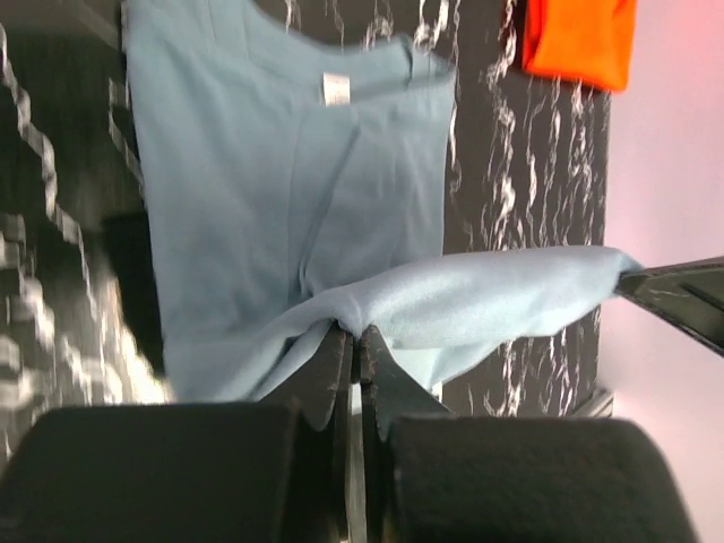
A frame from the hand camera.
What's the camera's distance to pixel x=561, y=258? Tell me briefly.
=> The camera is separated from pixel x=561, y=258 by 0.247 m.
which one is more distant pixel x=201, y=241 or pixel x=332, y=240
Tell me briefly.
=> Given pixel x=201, y=241 and pixel x=332, y=240, the farther one from the lens is pixel x=332, y=240.
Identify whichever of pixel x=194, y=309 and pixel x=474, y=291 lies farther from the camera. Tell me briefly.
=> Of pixel x=194, y=309 and pixel x=474, y=291, the one farther from the camera is pixel x=194, y=309.
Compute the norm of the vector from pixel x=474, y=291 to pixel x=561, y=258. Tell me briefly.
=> Pixel x=474, y=291 and pixel x=561, y=258 sit about 0.079 m from each other.
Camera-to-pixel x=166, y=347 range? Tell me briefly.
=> Pixel x=166, y=347 is at a depth of 0.257 m.
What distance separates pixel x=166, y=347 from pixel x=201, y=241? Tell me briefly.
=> distance from pixel x=166, y=347 to pixel x=201, y=241 is roughly 0.066 m
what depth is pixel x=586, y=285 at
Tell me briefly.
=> In camera coordinates, pixel x=586, y=285 has a depth of 0.259 m.
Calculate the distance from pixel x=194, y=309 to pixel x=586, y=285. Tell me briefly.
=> Measured in 3D, the distance from pixel x=194, y=309 to pixel x=586, y=285 is 0.234 m.
